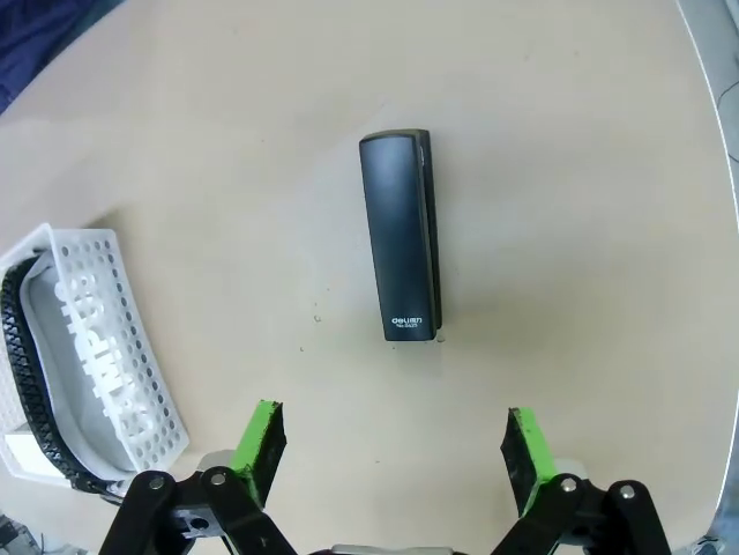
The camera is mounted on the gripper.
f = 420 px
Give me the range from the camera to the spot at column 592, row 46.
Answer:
around 20.0 centimeters
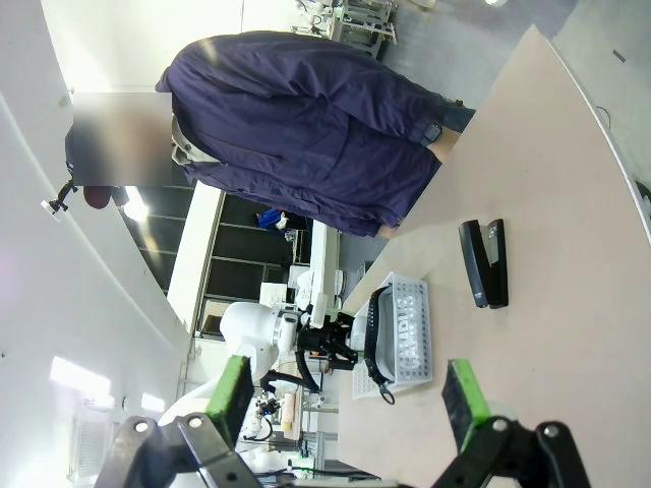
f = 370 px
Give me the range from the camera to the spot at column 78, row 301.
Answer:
around 210.3 centimeters
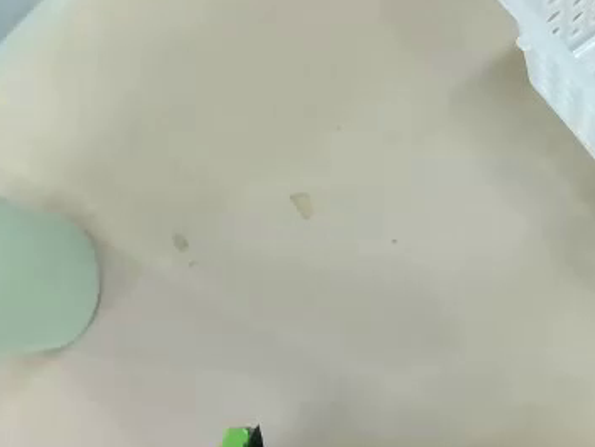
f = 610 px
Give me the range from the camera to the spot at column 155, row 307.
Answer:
around 28.0 centimeters
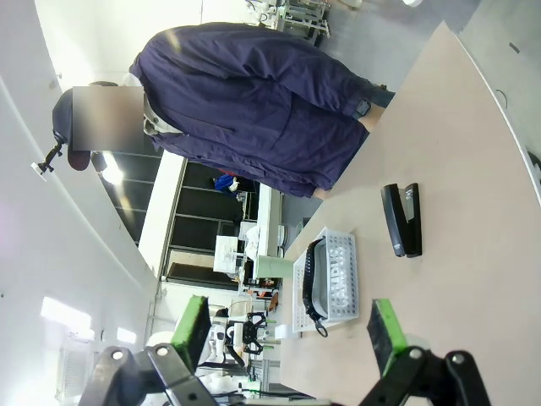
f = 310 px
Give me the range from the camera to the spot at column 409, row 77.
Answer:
around 50.7 centimeters
